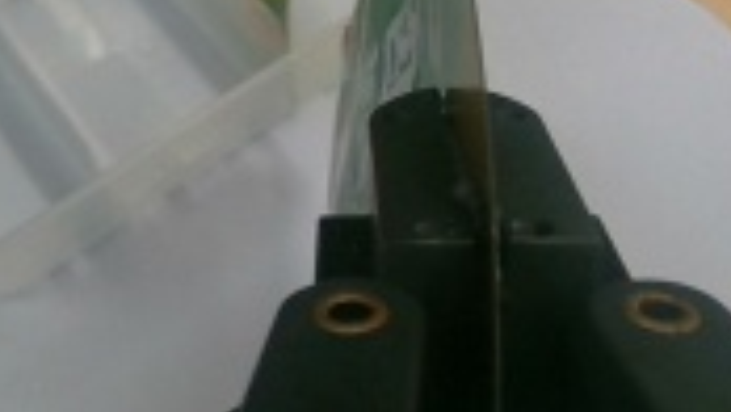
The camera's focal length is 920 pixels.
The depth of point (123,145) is 355 mm.
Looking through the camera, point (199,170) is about 346 mm away.
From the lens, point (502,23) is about 388 mm away.
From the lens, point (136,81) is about 369 mm away.
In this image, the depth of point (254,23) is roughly 333 mm.
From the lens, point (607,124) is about 366 mm away.
